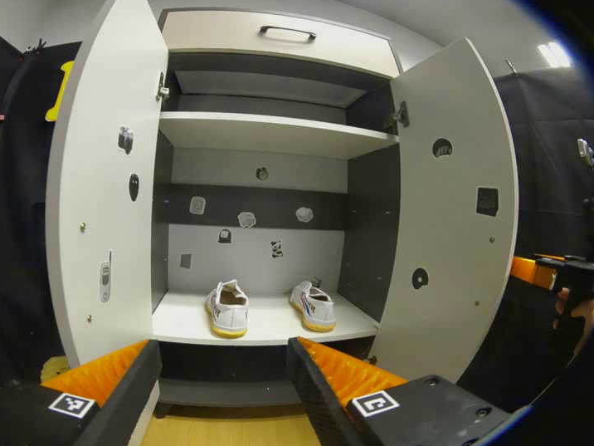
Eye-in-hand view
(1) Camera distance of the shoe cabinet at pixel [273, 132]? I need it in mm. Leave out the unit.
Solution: 516
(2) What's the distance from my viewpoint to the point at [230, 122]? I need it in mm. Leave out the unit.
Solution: 446
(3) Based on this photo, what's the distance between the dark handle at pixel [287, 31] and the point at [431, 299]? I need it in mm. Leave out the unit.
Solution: 623
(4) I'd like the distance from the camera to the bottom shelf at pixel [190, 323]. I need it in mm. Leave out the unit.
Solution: 466
